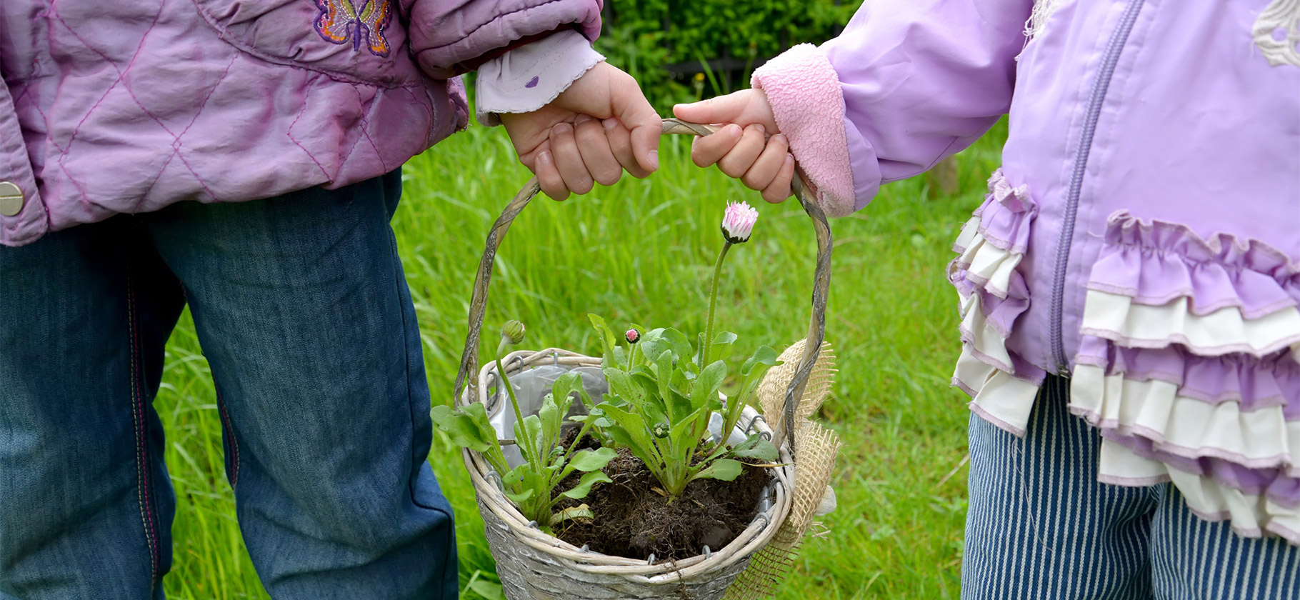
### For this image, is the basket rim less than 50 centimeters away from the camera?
No

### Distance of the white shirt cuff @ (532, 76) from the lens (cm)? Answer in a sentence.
Relative to the camera, the white shirt cuff @ (532, 76) sits at a depth of 68.4 centimeters.

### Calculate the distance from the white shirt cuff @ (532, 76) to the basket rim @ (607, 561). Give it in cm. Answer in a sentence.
The white shirt cuff @ (532, 76) and the basket rim @ (607, 561) are 24.5 centimeters apart.

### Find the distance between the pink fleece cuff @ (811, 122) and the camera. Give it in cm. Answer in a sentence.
The distance from the camera to the pink fleece cuff @ (811, 122) is 69.9 centimeters.

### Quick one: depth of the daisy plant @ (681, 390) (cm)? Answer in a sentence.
Measured from the camera, the daisy plant @ (681, 390) is 76.7 centimeters away.

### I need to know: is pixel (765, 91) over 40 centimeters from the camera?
Yes

